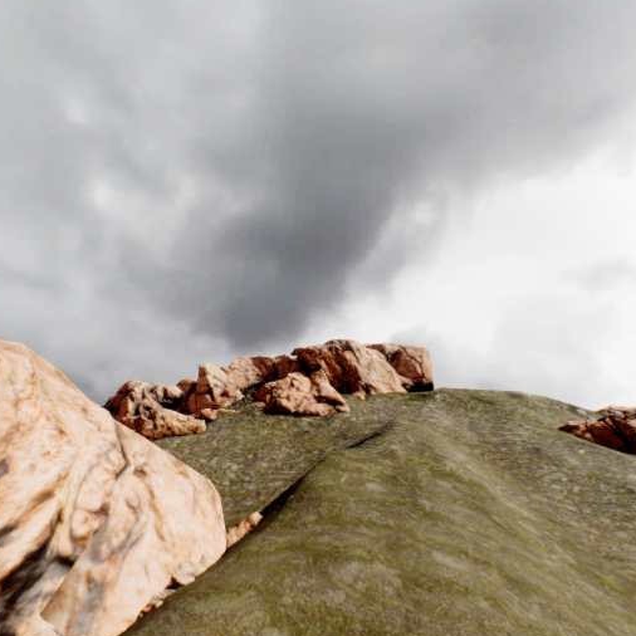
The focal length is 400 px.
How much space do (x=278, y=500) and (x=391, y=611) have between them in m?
11.7

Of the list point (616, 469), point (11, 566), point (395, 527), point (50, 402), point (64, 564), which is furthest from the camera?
point (616, 469)

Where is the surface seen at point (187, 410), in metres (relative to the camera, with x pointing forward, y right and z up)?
(64.89, -21.98, -16.06)

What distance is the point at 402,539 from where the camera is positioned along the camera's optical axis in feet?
49.5

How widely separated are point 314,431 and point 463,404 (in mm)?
25712

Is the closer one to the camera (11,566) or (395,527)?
(11,566)

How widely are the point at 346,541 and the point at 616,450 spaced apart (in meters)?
44.5

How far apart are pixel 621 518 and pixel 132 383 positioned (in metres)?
68.4

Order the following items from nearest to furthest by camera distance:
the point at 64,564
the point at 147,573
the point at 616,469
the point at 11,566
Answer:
the point at 11,566 → the point at 64,564 → the point at 147,573 → the point at 616,469

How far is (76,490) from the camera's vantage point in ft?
31.6

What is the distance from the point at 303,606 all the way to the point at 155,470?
792 cm

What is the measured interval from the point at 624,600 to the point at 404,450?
12949mm

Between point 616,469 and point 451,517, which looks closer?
point 451,517

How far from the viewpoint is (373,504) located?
62.2ft

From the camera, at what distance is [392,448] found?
1085 inches

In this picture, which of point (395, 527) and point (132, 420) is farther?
point (132, 420)

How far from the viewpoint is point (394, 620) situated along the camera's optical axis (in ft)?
34.3

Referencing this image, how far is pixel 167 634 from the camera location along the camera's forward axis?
9494mm

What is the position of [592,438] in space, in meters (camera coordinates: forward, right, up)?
(48.15, 31.50, -14.37)

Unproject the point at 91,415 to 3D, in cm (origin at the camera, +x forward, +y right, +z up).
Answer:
(1168, -703, -310)

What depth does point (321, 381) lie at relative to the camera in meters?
64.9

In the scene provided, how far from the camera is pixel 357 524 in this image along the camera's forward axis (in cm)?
1636

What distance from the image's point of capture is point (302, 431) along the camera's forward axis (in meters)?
50.7
